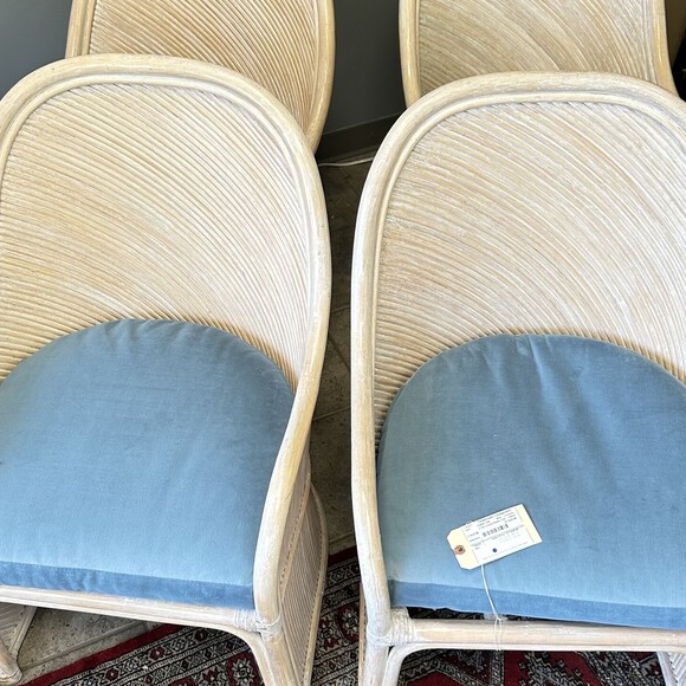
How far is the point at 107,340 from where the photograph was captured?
1.37 meters

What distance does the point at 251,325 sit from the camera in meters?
1.36

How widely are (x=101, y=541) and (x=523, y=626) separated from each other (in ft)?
1.86

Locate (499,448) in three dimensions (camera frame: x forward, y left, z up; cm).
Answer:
(121, -22, -15)

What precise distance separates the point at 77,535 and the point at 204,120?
0.60m

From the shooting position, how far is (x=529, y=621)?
1.17 metres

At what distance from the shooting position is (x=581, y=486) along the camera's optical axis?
45.6 inches

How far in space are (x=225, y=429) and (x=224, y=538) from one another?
0.17 m

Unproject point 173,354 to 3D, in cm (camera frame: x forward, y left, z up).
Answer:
(133, 26, -2)

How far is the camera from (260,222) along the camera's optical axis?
1261mm

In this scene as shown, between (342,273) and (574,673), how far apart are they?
3.49 feet

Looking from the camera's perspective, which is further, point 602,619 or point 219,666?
point 219,666

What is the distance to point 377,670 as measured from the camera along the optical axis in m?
1.21

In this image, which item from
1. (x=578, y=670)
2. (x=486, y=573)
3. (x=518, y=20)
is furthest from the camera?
(x=518, y=20)

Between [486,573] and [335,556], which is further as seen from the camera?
[335,556]

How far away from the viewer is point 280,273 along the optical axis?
126 cm

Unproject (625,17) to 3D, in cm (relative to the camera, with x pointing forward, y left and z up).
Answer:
(165, -55, 63)

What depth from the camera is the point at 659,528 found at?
1.11m

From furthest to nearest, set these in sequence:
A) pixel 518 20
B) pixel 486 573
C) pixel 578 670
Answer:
pixel 518 20
pixel 578 670
pixel 486 573

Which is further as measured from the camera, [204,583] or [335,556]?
[335,556]

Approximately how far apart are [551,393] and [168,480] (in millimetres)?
565

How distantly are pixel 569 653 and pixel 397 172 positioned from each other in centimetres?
86

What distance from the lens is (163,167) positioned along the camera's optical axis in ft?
4.20
